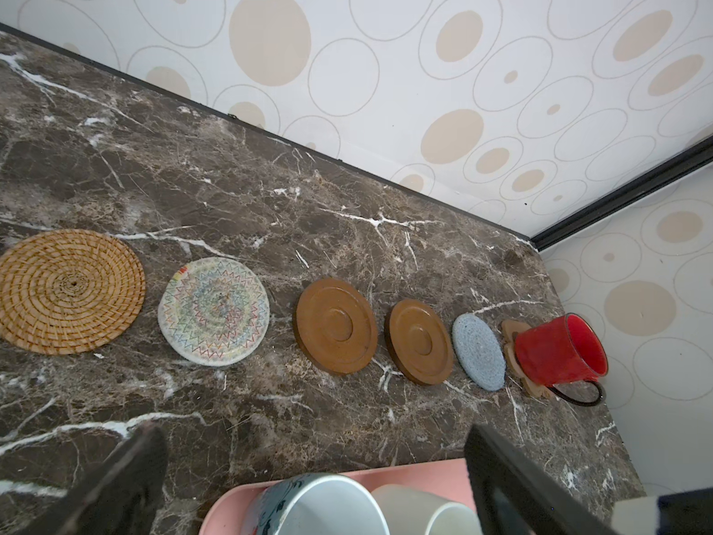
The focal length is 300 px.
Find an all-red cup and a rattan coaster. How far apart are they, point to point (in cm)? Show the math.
All-red cup: pixel (560, 351), depth ~ 43.7 cm
Rattan coaster: pixel (65, 285), depth ~ 25.3 cm
Offset in the image plane ~ 56.8 cm
Depth offset = 43.7 - 25.3 = 18.4 cm
Distance = sqrt(offset in the image plane**2 + depth offset**2) = sqrt(56.8**2 + 18.4**2) = 59.7 cm
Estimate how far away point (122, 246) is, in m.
0.289
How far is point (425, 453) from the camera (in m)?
0.349
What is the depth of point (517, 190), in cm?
65.4
